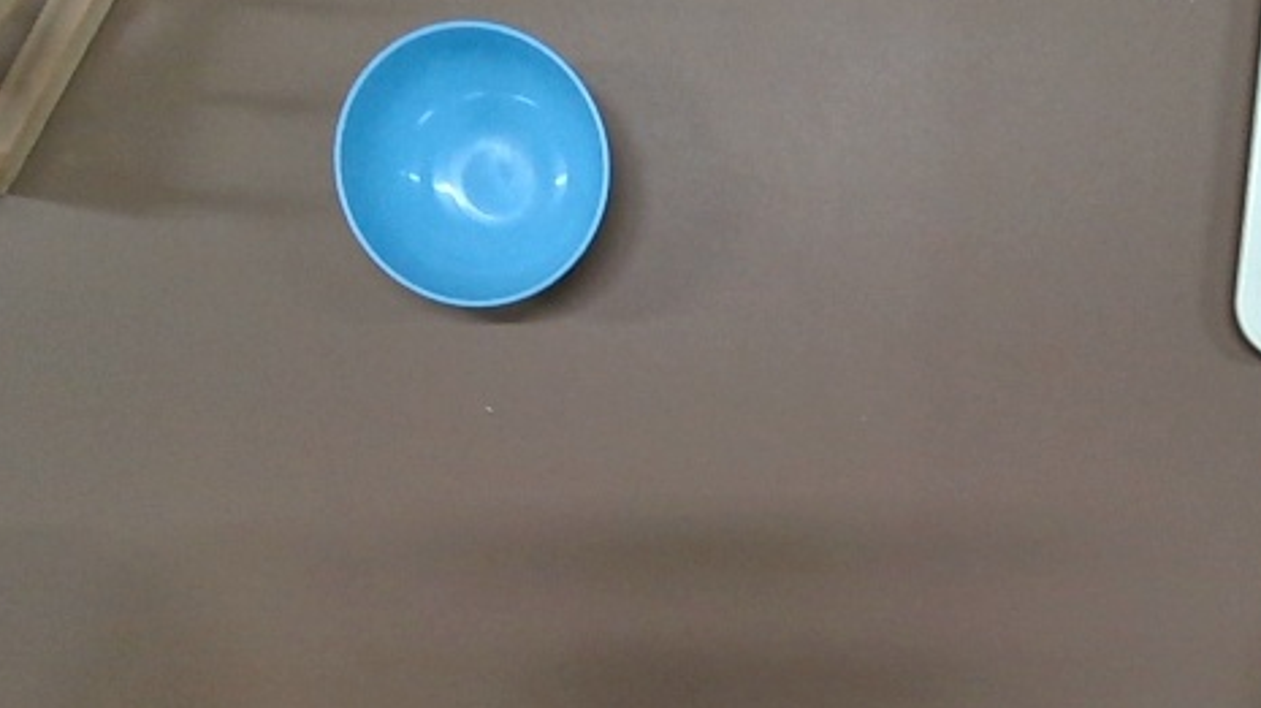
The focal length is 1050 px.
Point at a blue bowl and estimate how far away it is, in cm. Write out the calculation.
Location: (470, 139)
Endpoints: (471, 23), (471, 305)
Size in the image = 305 − 23 = 282 px
Real size ≈ 13.5 cm
Depth = focal length × real size ÷ size in the image = 1050 × 13.5 ÷ 282 = 50.3 cm
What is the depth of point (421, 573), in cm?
59.6
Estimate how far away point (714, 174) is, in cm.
55.7
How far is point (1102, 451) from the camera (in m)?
0.577
